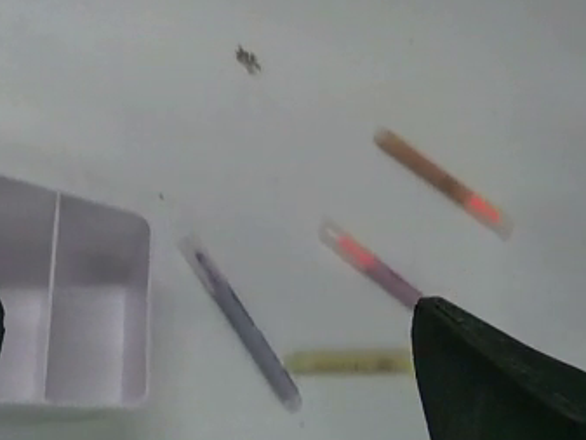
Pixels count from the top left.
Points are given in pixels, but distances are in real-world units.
point (473, 298) ↔ point (388, 181) distance:
9.7 centimetres
closer to camera (point (226, 435) vs point (388, 181)):
point (226, 435)
point (106, 268) distance from lens:
36.7 centimetres
